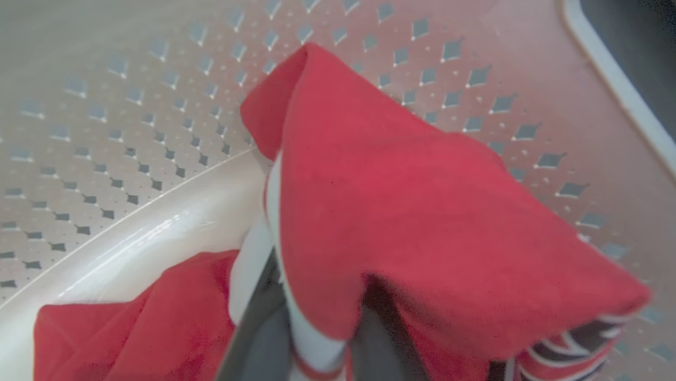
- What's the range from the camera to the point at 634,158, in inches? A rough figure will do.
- 4 inches
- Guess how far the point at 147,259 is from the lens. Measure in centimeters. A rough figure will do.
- 18 centimeters
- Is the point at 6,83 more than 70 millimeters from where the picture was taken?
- Yes
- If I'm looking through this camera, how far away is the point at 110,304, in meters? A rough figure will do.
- 0.17 meters
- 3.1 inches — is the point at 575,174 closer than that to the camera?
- No
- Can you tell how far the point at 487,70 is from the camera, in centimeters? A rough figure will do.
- 12 centimeters
